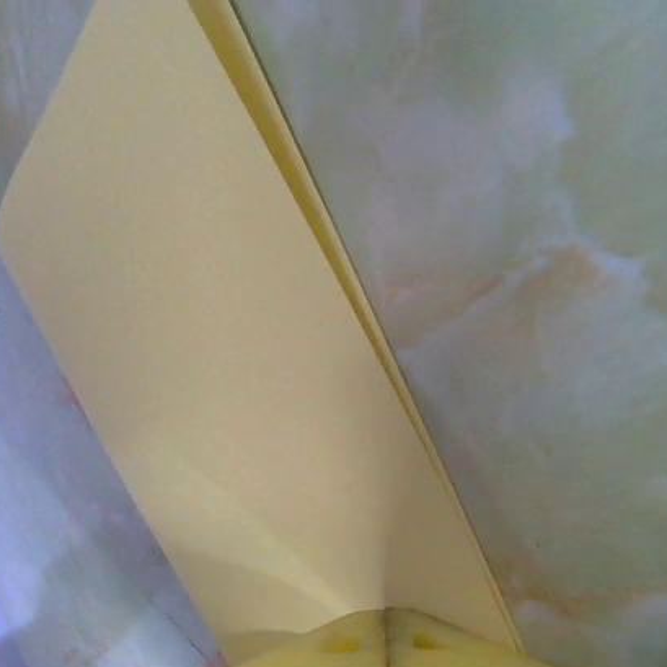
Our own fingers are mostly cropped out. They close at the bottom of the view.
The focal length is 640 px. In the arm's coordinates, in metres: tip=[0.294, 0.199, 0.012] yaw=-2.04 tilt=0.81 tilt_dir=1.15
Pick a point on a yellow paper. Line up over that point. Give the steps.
Yellow paper: at (170, 268)
Going straight down, the gripper lands at: (398, 633)
Offset right in the image ≈ -0.046 m
Offset up in the image ≈ 0.047 m
Image right, in the arm's axes = (cos(yaw), sin(yaw)) = (cos(-2.04), sin(-2.04)) = (-0.452, -0.892)
Image up, in the arm's axes = (-sin(yaw), cos(yaw)) = (0.892, -0.452)
Move = offset right × image right + offset up × image up = -0.046 × (-0.452, -0.892) + 0.047 × (0.892, -0.452) = (0.063, 0.020) m
Target = tip + move = (0.294, 0.199) + (0.063, 0.020) = (0.357, 0.219) m
Length of the move = √(0.063² + 0.020²) = 0.066 m
Lined up to begin with (within 0.02 m)? 0.066 ≥ 0.02, so no
